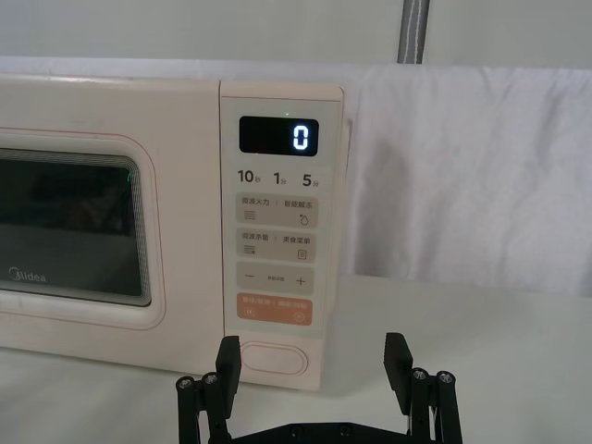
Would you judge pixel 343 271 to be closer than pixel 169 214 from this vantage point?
No

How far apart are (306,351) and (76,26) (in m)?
0.825

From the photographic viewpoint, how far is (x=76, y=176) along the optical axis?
0.875 feet

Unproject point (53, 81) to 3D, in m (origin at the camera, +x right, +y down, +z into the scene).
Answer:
(-0.161, -0.095, 0.240)

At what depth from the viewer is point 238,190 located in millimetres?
250

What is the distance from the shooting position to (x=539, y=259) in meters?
0.567

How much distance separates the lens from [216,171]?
0.248 meters

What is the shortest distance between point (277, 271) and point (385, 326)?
0.202 m

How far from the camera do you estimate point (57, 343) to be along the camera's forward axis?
0.319 m

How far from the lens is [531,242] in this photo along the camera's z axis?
0.562 metres

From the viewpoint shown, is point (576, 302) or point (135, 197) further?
point (576, 302)

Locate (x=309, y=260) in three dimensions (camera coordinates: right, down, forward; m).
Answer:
(0.010, 0.026, 0.259)

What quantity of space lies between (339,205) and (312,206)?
2.2 cm

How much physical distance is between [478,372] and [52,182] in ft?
1.333

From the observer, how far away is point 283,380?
29.7cm

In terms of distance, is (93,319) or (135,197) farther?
(93,319)

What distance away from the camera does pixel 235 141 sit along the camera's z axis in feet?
0.784
